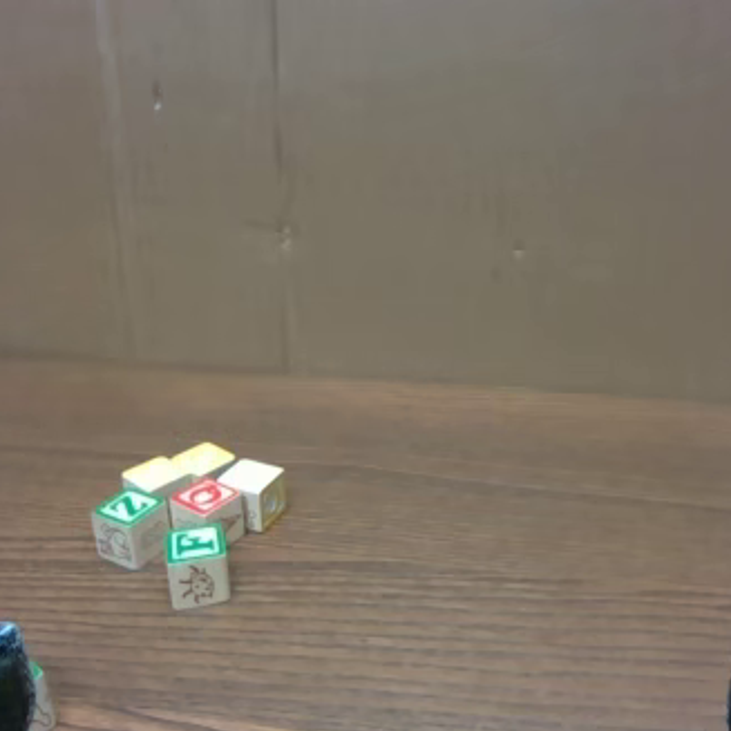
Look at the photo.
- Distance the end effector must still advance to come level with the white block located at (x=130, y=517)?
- Approximately 261 mm
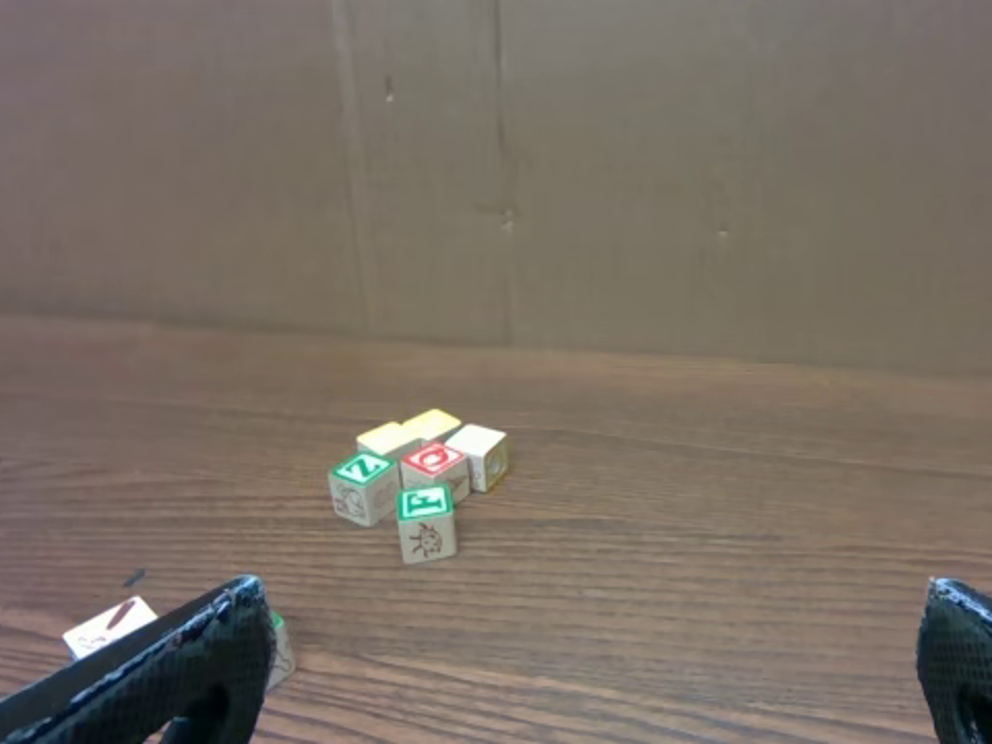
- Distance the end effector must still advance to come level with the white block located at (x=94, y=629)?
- Approximately 144 mm
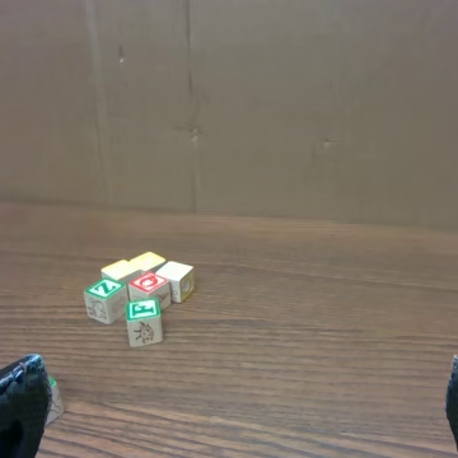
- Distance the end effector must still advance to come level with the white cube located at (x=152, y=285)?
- Approximately 279 mm
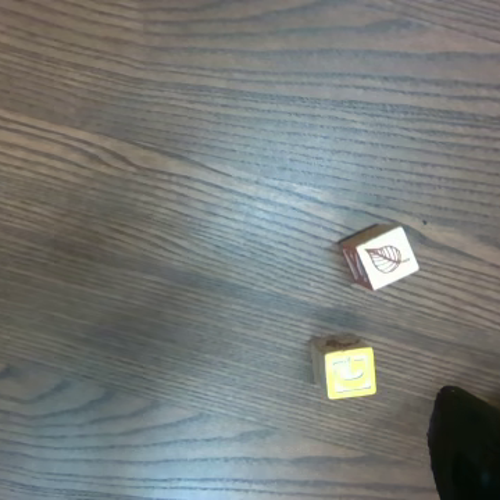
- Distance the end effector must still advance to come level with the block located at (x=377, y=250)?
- Approximately 171 mm
